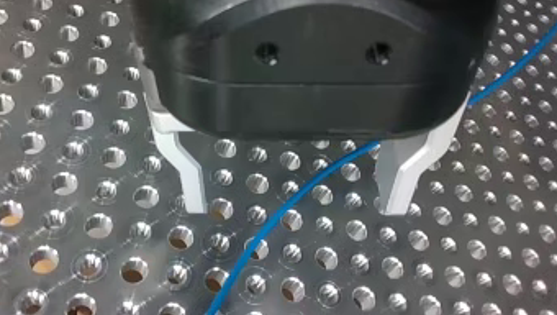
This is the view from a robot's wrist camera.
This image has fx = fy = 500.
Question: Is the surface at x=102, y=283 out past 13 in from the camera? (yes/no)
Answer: no

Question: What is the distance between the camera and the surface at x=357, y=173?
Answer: 8.7 in

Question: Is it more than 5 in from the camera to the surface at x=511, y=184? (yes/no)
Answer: yes

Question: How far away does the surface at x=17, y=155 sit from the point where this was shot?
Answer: 6.8 in

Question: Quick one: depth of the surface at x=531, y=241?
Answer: 9.2 in

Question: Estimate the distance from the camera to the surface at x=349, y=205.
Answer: 8.4 in

